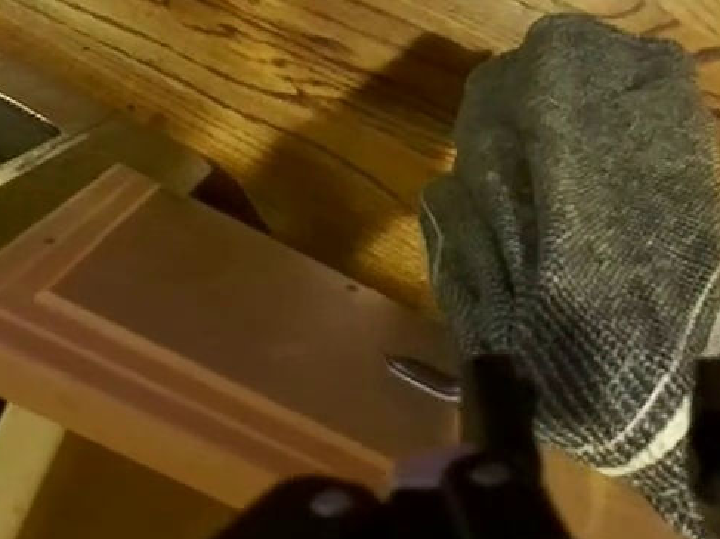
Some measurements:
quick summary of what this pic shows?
A wrist or gripper camera view of a crumpled dark grey cloth item with white trim beside a reddish-brown panel with a raised border, with wood grain behind and dark gripper parts at the bottom.
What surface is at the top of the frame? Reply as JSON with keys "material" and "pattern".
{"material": "wood", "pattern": "visible grain"}
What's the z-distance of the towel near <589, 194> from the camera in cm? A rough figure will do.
35
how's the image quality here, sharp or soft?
A bit soft and blurry
